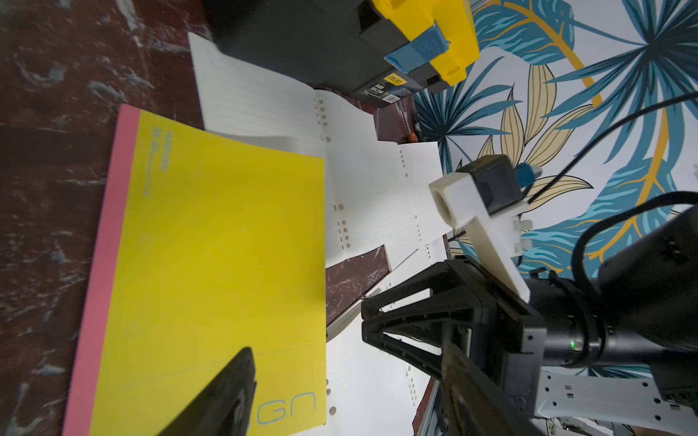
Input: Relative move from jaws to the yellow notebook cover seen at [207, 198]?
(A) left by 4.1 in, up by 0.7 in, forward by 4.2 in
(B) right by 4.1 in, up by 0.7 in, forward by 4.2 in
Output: A
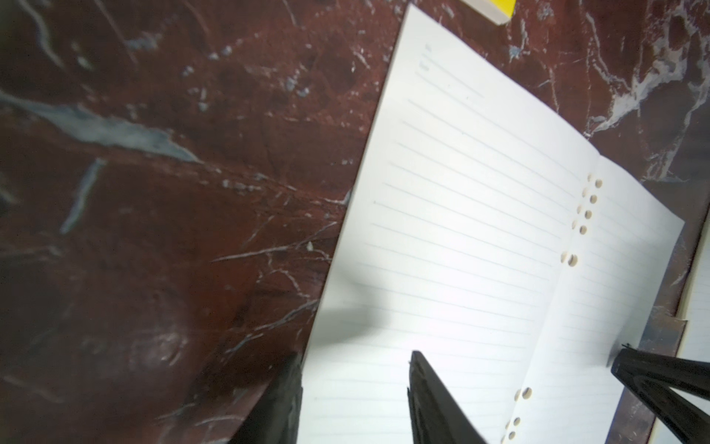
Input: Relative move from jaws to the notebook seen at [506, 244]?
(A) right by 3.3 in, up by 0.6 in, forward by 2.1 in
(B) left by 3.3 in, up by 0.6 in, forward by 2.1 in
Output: A
